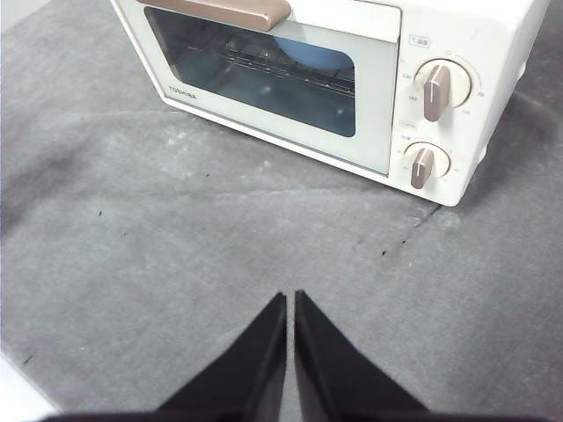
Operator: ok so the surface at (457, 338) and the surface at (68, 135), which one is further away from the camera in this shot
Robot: The surface at (68, 135).
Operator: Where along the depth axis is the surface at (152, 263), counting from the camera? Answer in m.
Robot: 0.397 m.
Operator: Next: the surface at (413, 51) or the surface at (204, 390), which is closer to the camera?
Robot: The surface at (204, 390).
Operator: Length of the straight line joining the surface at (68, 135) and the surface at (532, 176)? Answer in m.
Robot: 0.553 m.
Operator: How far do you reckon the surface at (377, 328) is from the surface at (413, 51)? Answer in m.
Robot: 0.213 m.
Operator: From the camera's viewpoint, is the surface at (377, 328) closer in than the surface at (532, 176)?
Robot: Yes.
